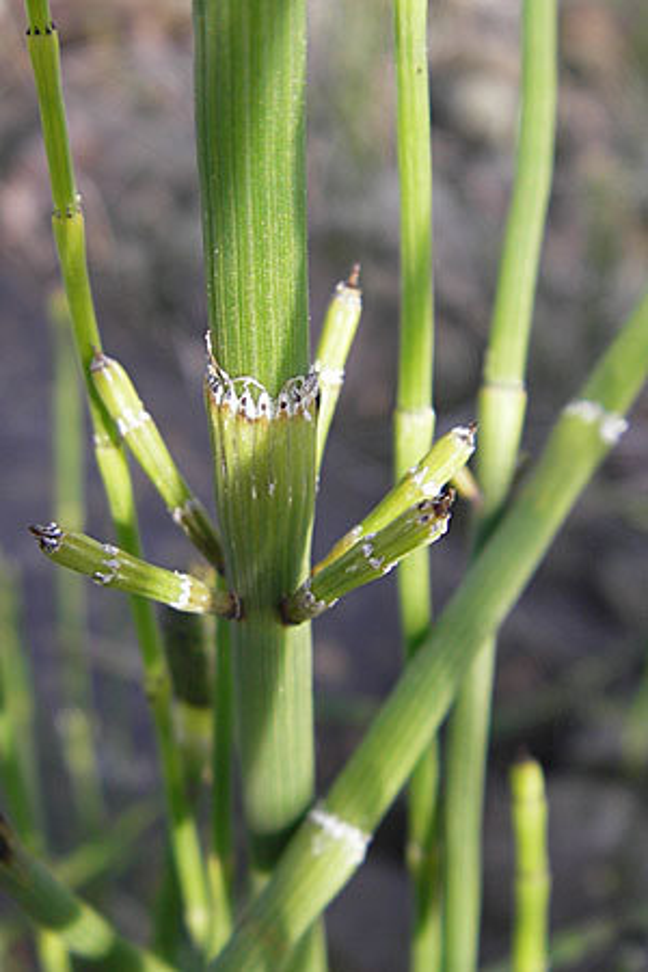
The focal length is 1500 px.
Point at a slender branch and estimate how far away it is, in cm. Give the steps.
Location: (154, 454)
Edge pixels: (96, 353), (221, 569)
Size in pixels = √((221 − 96)² + (569 − 353)²) = 250 px
Actual size ≈ 1.9 cm
Distance = focal length × actual size ÷ size in pixels = 1500 × 1.9 ÷ 250 = 11.4 cm
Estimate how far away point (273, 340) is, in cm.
10.0
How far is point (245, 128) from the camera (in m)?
0.095
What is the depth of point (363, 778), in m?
0.123
